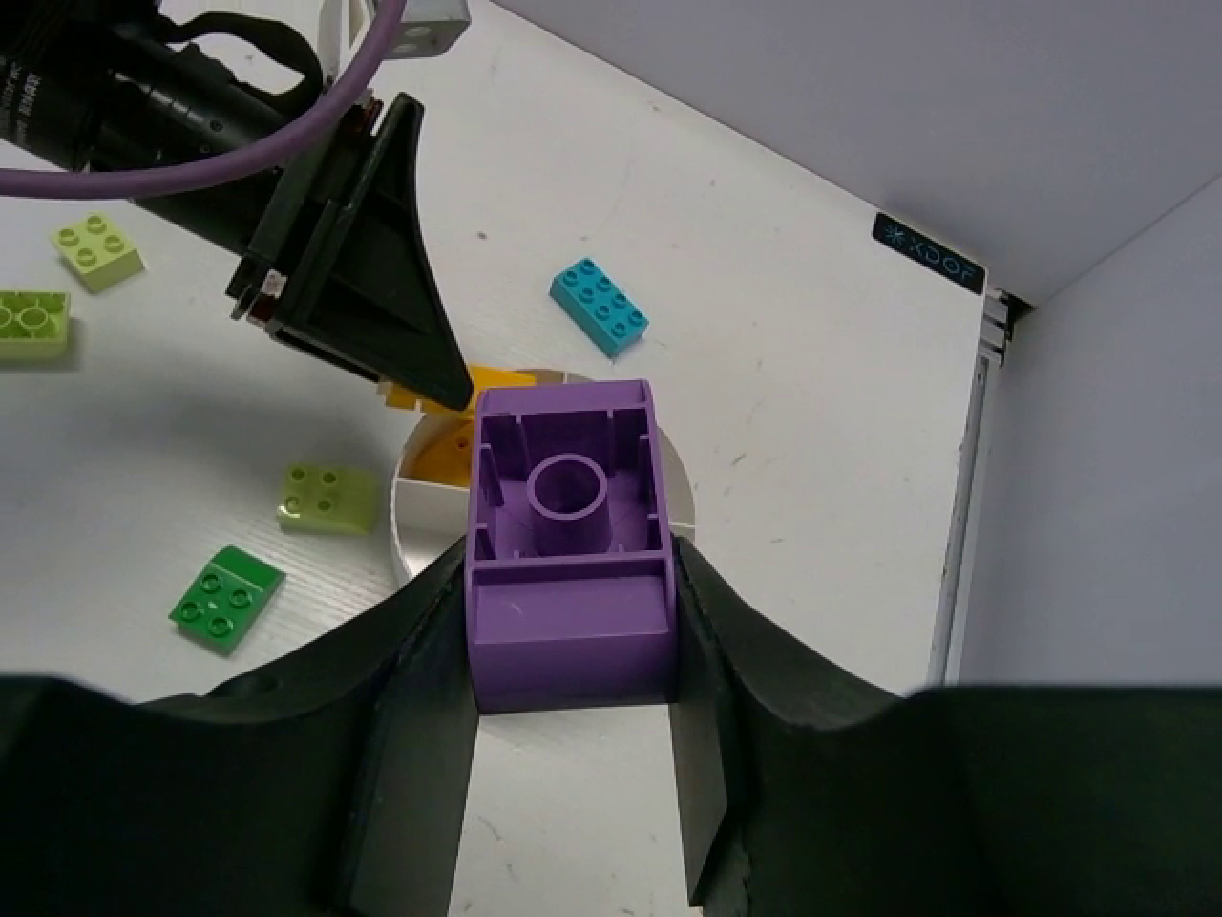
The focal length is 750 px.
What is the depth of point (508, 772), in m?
0.40
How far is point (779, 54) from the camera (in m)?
0.56
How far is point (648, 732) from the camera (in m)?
0.42
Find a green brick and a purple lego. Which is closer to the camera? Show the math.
Green brick: pixel (235, 587), depth ≈ 37.5 cm
Purple lego: pixel (569, 558), depth ≈ 11.5 cm
Depths: 11.5 < 37.5
Closer: purple lego
